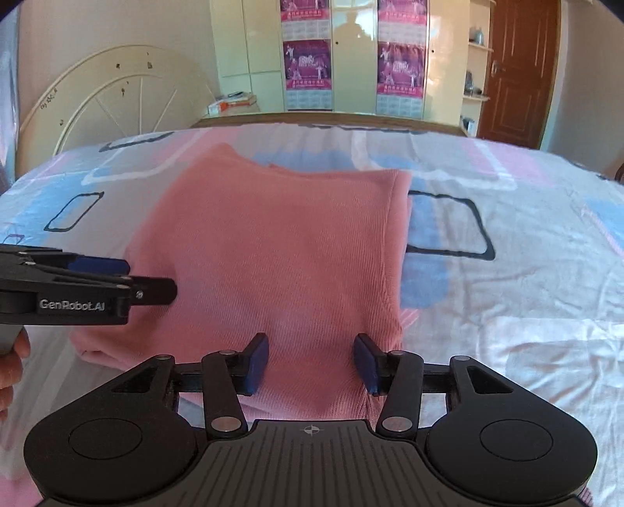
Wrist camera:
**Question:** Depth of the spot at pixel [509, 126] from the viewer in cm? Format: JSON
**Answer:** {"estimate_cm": 234.5}

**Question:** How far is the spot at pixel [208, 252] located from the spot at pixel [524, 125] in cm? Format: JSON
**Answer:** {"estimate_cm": 353.6}

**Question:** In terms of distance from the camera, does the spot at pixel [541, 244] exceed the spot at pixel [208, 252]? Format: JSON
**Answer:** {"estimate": true}

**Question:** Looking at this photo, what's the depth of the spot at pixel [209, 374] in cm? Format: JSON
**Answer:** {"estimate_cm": 7.7}

